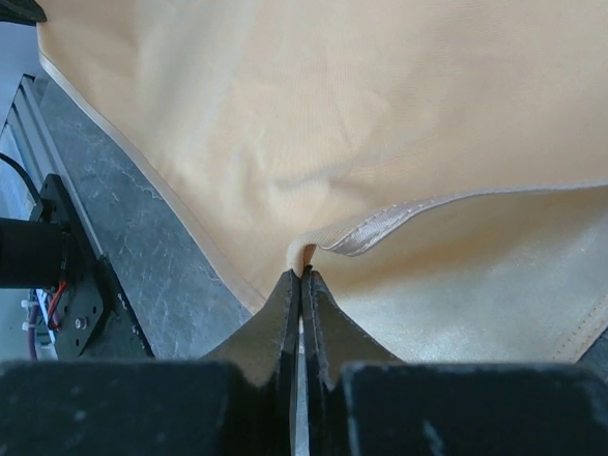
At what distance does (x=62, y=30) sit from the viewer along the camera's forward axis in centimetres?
38.0

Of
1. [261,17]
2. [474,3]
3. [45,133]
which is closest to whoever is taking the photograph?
[474,3]

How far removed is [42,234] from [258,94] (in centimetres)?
24.8

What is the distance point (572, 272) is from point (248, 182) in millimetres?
185

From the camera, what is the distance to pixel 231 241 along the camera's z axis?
28.6 cm

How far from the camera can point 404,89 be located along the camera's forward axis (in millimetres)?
217

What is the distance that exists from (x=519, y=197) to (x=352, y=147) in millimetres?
87

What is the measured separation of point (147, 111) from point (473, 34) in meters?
0.271

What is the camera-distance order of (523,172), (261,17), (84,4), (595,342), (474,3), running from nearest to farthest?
(595,342)
(523,172)
(474,3)
(261,17)
(84,4)

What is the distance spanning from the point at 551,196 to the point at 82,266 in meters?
0.372

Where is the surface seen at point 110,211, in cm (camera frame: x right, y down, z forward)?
(-17.2, -1.4, 39.7)

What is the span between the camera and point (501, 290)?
0.583 ft

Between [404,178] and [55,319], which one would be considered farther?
[55,319]

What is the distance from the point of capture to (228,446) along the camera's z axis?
0.117 feet

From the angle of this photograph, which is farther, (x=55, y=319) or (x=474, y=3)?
(x=55, y=319)

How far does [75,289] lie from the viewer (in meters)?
0.402

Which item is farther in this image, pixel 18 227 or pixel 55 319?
pixel 55 319

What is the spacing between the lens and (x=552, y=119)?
0.566 ft

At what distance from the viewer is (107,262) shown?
1.276 feet

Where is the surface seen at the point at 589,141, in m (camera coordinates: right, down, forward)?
(0.106, -0.032, 0.164)

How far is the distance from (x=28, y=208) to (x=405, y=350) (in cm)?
48.0

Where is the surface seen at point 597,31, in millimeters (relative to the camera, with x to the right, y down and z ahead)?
(110, -74, 166)

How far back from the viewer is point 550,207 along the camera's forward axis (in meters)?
0.170
